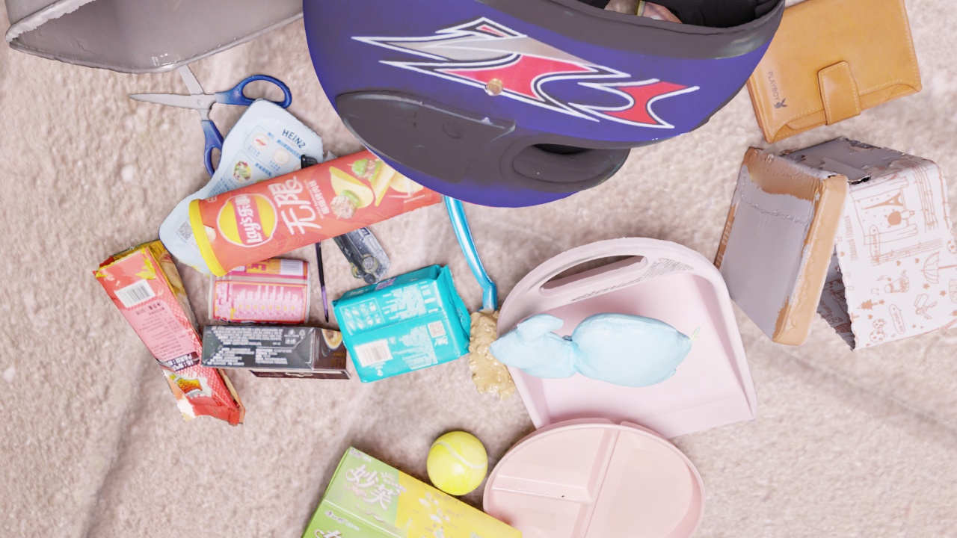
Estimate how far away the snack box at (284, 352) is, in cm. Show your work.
Edges: (202, 350), (347, 352)
Actual size across the view ~ 14.8 cm
Apparent size = sqrt((347 - 202)**2 + (352 - 350)**2) = 145 px
Focal length ~ 690 px
Depth = focal length * actual size / apparent size = 690 * 14.8 / 145 = 70.4 cm
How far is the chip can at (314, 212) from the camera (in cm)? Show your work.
Edges: (208, 270), (438, 193)
Actual size across the view ~ 22.0 cm
Apparent size = sqrt((438 - 208)**2 + (270 - 193)**2) = 243 px
Depth = focal length * actual size / apparent size = 690 * 22.0 / 243 = 62.5 cm
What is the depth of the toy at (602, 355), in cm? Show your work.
Edges: (498, 337), (687, 356)
Actual size across the view ~ 15.8 cm
Apparent size = sqrt((687 - 498)**2 + (356 - 337)**2) = 190 px
Depth = focal length * actual size / apparent size = 690 * 15.8 / 190 = 57.4 cm
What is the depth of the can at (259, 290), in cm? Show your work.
Edges: (209, 290), (310, 291)
Actual size across the view ~ 10.0 cm
Apparent size = sqrt((310 - 209)**2 + (291 - 290)**2) = 101 px
Depth = focal length * actual size / apparent size = 690 * 10.0 / 101 = 68.3 cm
